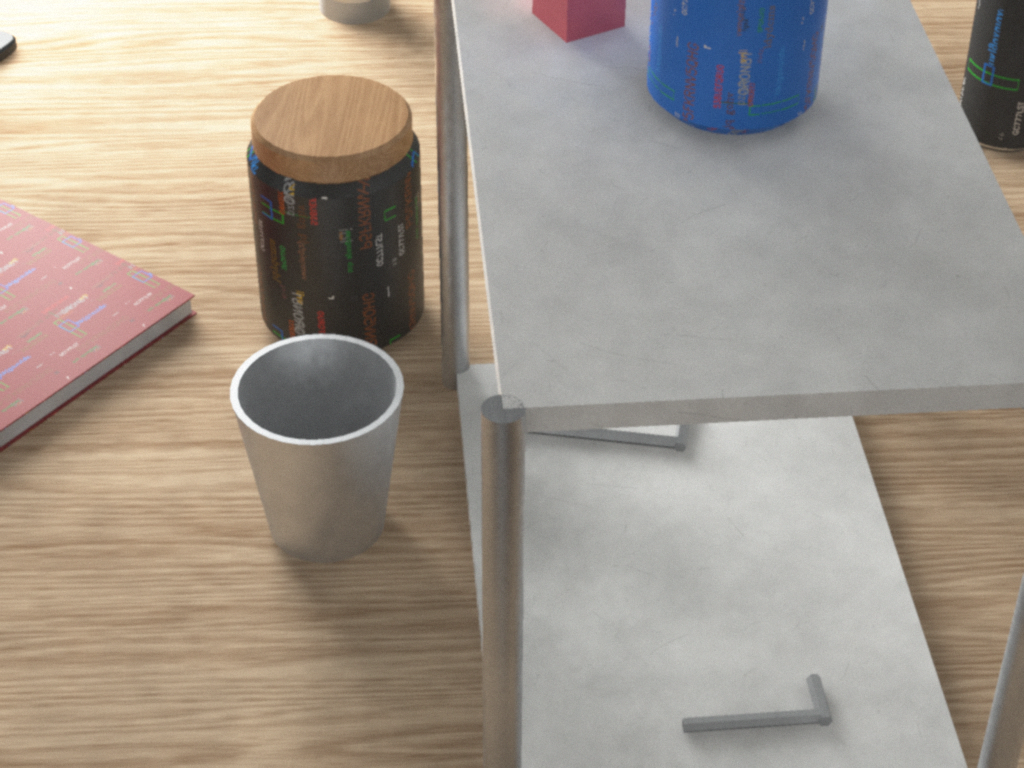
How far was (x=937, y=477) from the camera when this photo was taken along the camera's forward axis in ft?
3.045

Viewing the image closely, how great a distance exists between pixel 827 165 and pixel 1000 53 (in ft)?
1.400

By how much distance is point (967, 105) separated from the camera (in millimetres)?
1137

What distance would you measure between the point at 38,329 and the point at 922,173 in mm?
474

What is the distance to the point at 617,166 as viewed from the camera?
71.6cm

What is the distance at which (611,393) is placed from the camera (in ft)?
2.028

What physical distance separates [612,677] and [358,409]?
6.76 inches

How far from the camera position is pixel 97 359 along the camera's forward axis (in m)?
0.973

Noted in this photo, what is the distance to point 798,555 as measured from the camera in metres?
0.873

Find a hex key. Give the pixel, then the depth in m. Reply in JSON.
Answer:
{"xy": [628, 437], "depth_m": 0.927}

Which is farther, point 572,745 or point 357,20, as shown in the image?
point 357,20

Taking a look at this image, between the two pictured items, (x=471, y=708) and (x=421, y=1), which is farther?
(x=421, y=1)

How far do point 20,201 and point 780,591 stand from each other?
493 mm

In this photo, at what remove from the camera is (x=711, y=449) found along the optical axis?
927 mm

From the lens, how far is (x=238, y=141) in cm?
114.6

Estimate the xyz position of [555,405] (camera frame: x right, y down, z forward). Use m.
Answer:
(0.013, 0.007, 0.614)

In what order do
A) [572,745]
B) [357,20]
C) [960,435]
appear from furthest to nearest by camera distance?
[357,20] → [960,435] → [572,745]

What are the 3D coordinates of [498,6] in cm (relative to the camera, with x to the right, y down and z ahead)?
(-0.5, -15.2, 80.6)
